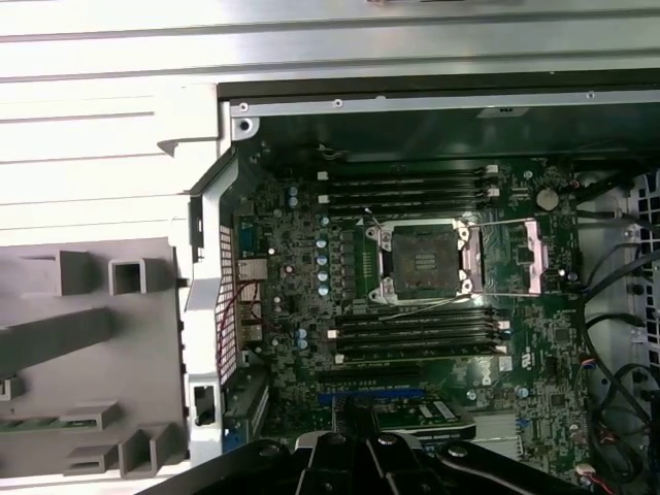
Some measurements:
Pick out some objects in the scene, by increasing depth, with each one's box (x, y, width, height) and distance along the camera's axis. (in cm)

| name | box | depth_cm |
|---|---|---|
| black cable | [584, 250, 76, 54] | 30.6 |
| black cable | [599, 405, 50, 33] | 34.8 |
| black cable | [582, 314, 69, 111] | 34.9 |
| black cable | [589, 409, 56, 76] | 35.1 |
| black cable | [595, 363, 65, 47] | 35.7 |
| green motherboard | [234, 158, 355, 322] | 36.2 |
| black cable | [576, 209, 84, 26] | 37.9 |
| black cable | [575, 167, 75, 37] | 38.0 |

